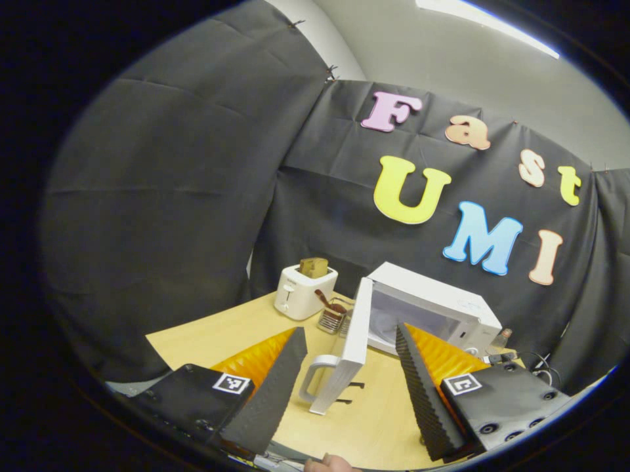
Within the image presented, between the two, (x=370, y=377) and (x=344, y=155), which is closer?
(x=370, y=377)

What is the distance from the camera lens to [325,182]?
1.035 m

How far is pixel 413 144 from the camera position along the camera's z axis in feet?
2.979

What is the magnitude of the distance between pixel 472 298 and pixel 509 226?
0.572m

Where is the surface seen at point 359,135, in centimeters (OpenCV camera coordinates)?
(21.7, -62.4, 100.0)

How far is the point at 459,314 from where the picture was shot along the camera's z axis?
42.4 cm

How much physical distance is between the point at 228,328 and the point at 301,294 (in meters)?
0.268

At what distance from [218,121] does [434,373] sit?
100.3 cm

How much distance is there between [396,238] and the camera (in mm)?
943

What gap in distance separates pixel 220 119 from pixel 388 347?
114.6 centimetres

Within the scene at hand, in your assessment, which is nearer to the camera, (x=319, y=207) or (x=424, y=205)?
(x=424, y=205)

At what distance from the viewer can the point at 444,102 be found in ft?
2.763

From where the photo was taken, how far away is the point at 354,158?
1.001 metres

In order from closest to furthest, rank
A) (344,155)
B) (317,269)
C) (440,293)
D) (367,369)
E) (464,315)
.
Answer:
(464,315) < (367,369) < (440,293) < (317,269) < (344,155)

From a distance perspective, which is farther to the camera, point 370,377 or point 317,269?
point 317,269

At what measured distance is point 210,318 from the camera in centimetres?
55.4

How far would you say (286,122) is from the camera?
96.3 centimetres

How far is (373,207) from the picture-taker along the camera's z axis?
0.971m

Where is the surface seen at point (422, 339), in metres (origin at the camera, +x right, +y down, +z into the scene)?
(0.067, 0.078, 0.107)

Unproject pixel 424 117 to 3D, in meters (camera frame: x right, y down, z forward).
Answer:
(0.577, -0.783, 0.887)

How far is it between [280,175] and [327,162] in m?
0.271

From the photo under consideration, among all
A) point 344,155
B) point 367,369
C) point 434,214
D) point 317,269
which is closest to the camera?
point 367,369

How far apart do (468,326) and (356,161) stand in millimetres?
956
